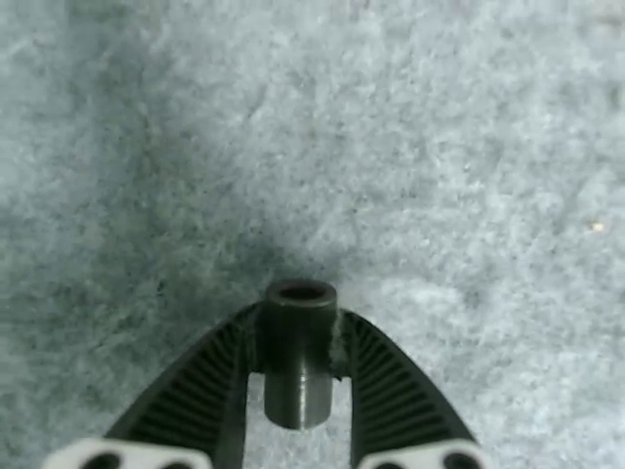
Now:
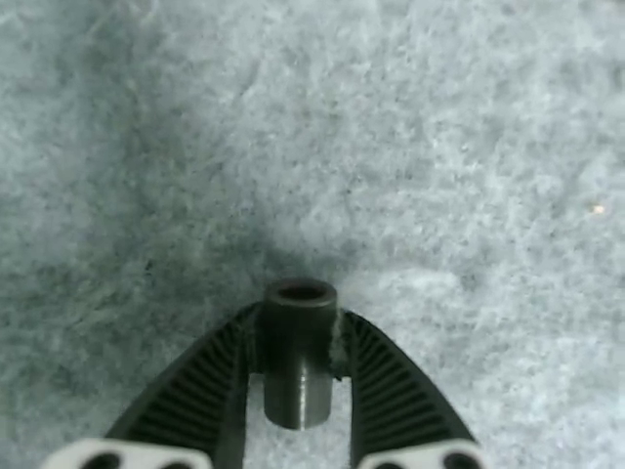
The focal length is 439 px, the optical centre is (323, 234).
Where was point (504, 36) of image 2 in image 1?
[503, 59]
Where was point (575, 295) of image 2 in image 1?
[576, 310]
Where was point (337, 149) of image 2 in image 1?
[343, 168]
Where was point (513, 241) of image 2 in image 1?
[515, 258]
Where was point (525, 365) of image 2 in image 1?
[528, 379]
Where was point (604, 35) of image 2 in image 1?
[600, 57]
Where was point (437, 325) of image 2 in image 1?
[443, 341]
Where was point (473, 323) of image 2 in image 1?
[476, 339]
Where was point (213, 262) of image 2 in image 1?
[223, 280]
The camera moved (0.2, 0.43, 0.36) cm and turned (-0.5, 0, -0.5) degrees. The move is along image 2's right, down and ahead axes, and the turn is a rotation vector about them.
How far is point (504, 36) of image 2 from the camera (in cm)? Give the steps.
In image 1: (503, 59)
Lens distortion: small
Without the rotation = (503, 59) rotated by (0.5, 0, 0.5) degrees = (505, 56)
Parallax in y = 56 − 36 = 20 px
Pixels from centre = 56 − 234 = -178 px
Depth = (focal length × move down − pixels from centre × move ahead) / parallax = (439 × 0.43 − (-178) × 0.36) / 20 = (188.77 − (-64.08)) / 20 = 252.85 / 20 = 12.6 cm
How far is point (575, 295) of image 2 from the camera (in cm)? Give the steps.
In image 1: (576, 310)
Lens distortion: small
Without the rotation = (576, 310) rotated by (0.5, 0, 0.5) degrees = (575, 308)
Parallax in y = 308 − 295 = 13 px
Pixels from centre = 308 − 234 = 74 px
Depth = (focal length × move down − pixels from centre × move ahead) / parallax = (439 × 0.43 − 74 × 0.36) / 13 = (188.77 − 26.64) / 13 = 162.13 / 13 = 12.5 cm
